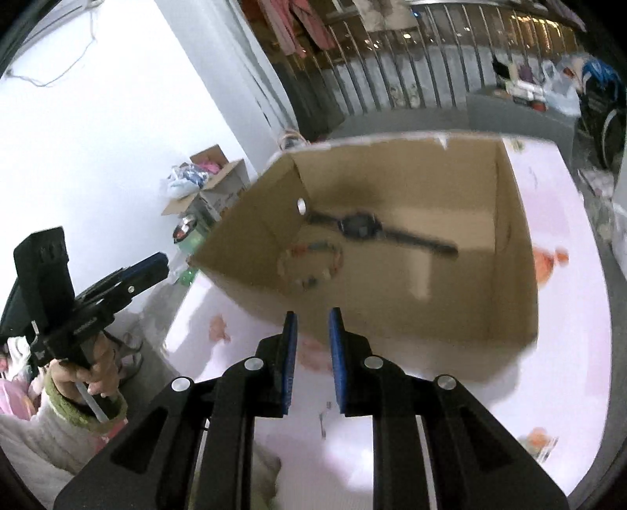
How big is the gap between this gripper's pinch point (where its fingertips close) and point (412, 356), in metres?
0.129

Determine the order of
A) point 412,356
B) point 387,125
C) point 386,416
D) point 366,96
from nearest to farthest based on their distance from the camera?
point 386,416, point 412,356, point 387,125, point 366,96

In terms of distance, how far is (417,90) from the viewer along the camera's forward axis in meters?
1.608

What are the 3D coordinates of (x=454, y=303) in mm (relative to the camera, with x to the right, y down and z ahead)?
(147, 44, 212)

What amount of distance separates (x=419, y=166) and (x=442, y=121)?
5.843 ft

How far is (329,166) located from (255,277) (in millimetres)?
187

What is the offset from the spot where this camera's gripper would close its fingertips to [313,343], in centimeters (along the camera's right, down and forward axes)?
(0.2, 5.4, 12.2)

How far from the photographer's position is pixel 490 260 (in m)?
0.219

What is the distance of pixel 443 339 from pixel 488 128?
1133 mm

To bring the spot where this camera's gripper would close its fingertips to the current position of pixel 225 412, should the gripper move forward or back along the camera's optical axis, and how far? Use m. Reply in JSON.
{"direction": "back", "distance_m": 0.074}

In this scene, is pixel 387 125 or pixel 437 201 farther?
pixel 387 125

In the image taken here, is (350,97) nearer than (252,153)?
No

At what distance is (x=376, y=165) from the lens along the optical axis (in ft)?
0.962

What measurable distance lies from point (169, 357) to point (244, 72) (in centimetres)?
141.1

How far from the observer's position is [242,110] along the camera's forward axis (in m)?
1.140

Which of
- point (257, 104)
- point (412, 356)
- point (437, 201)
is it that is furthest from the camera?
point (257, 104)

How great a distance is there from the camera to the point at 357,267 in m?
0.293

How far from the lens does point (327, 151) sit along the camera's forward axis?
12.10 inches

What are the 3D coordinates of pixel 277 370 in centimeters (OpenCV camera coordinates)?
(-1.2, 3.8, 7.7)

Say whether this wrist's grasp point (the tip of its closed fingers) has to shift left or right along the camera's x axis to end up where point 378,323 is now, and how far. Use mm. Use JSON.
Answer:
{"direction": "right", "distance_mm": 69}

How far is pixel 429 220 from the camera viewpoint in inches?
11.58

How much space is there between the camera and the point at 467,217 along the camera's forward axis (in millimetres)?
269

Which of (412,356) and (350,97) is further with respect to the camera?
(350,97)

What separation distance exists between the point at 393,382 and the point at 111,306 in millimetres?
197

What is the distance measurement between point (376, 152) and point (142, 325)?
1.647m

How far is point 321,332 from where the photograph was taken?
236mm

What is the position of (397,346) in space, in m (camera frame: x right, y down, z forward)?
(0.077, 0.077, 0.196)
